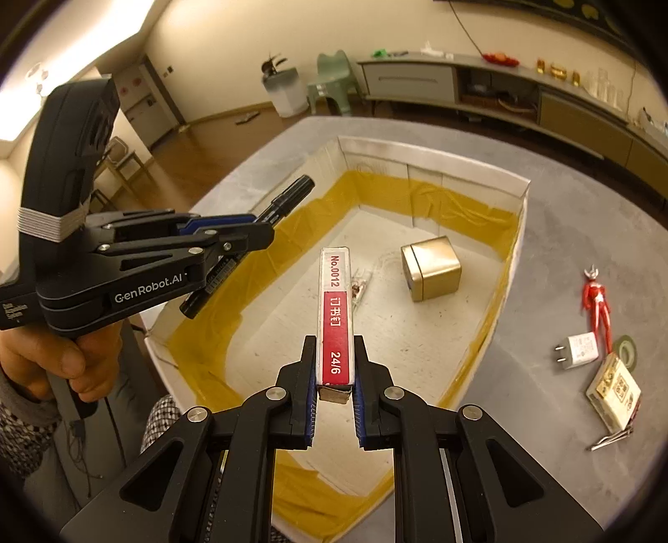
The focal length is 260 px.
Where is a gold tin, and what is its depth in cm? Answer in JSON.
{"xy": [432, 274], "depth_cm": 23.0}
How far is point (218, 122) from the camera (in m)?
2.990
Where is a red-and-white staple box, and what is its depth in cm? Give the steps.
Location: (334, 318)
Edges: (318, 325), (352, 325)
Apparent size = 352 − 318 = 34 px
True size ≈ 1.4 cm
Depth = focal length × true size / apparent size = 260 × 1.4 / 34 = 10.7 cm
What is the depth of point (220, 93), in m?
2.656
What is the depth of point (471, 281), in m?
0.258
